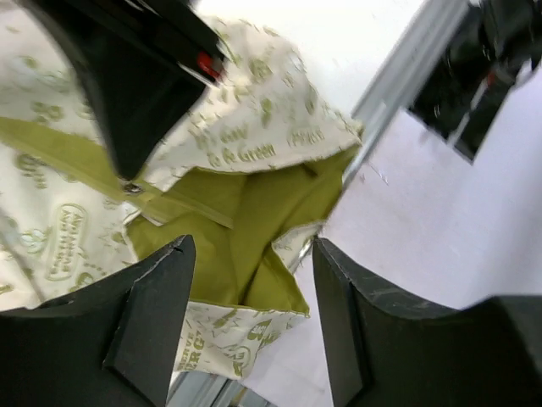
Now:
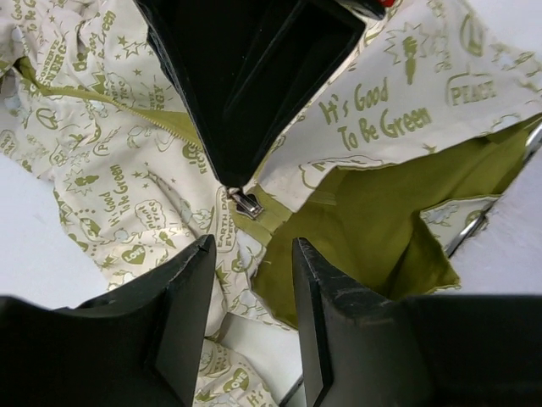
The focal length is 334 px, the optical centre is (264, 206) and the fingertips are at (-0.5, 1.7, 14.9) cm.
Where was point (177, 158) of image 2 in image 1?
[6, 169]
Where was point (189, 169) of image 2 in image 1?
[22, 181]
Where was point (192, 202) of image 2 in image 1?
[22, 220]
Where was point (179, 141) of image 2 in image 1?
[10, 149]
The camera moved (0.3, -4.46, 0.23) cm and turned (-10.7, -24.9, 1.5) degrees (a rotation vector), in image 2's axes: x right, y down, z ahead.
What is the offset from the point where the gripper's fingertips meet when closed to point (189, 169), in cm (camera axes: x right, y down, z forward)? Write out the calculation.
Same point in image 1: (22, 181)
Lens distortion: small
With the camera's turn undone = (22, 181) rotated by (10.7, 24.9, -1.5) degrees = (195, 130)
Parallax in y = 130 - 169 = -39 px
Pixels from centre = 130 - 206 = -76 px
Depth = (focal length * move down - pixels from centre * move ahead) / parallax = (334 * (-4.46) - (-76) * 0.23) / (-39) = (-1489.64 - (-17.48)) / (-39) = -1472.16 / (-39) = 37.7 cm
Right of the camera = (x - centre x) * depth / focal length = (189 - 264) * 37.7 / 334 = -8.5 cm
Down from the camera = (y - centre y) * depth / focal length = (169 - 206) * 37.7 / 334 = -4.2 cm
Offset = (right, down, depth) - fingertips = (-8.5, -4.2, 37.7) - (-0.5, 1.7, 14.9) = (-8.0, -5.9, 22.8) cm
Is that point where the fingertips would close? no
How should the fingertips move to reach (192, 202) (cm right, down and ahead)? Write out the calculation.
Same point in image 1: (22, 220)
Lens distortion: small
With the camera's turn undone = (22, 220) rotated by (10.7, 24.9, -1.5) degrees = (198, 163)
Parallax in y = 163 - 202 = -39 px
Pixels from centre = 163 - 206 = -43 px
Depth = (focal length * move down - pixels from centre * move ahead) / parallax = (334 * (-4.46) - (-43) * 0.23) / (-39) = (-1489.64 - (-9.89)) / (-39) = -1479.75 / (-39) = 37.9 cm
Right of the camera = (x - centre x) * depth / focal length = (192 - 264) * 37.9 / 334 = -8.2 cm
Down from the camera = (y - centre y) * depth / focal length = (202 - 206) * 37.9 / 334 = -0.5 cm
Offset = (right, down, depth) - fingertips = (-8.2, -0.5, 37.9) - (-0.5, 1.7, 14.9) = (-7.7, -2.2, 23.0) cm
Is that point where the fingertips would close? no
